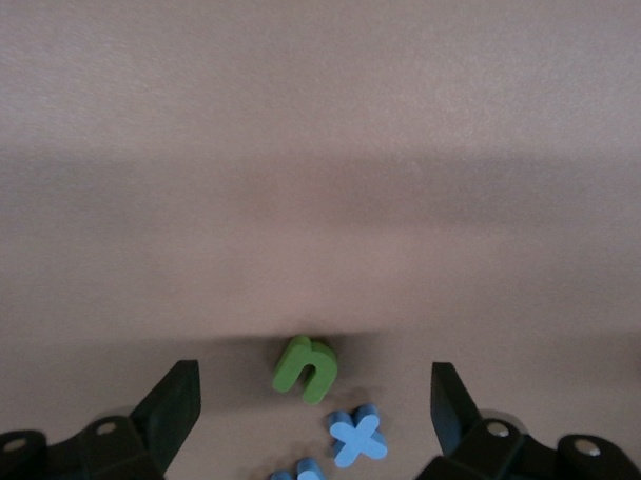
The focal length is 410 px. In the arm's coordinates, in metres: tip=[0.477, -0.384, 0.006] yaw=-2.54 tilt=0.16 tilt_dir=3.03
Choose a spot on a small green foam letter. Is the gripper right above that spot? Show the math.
Small green foam letter: at (303, 353)
Spot straight below the gripper: (314, 380)
Offset right in the image: about -0.005 m
Offset up in the image: about 0.013 m
Image right, in the arm's axes = (cos(yaw), sin(yaw)) = (cos(-2.54), sin(-2.54)) = (-0.824, -0.566)
Image up, in the arm's axes = (-sin(yaw), cos(yaw)) = (0.566, -0.824)
Move = offset right * image right + offset up * image up = -0.005 * (-0.824, -0.566) + 0.013 * (0.566, -0.824) = (0.011, -0.008) m
Goal = tip + move = (0.477, -0.384) + (0.011, -0.008) = (0.488, -0.392) m
Length of the move = sqrt(0.011^2 + (-0.008)^2) = 0.014 m
Lined up (within 0.02 m)? 0.014 < 0.02, so yes
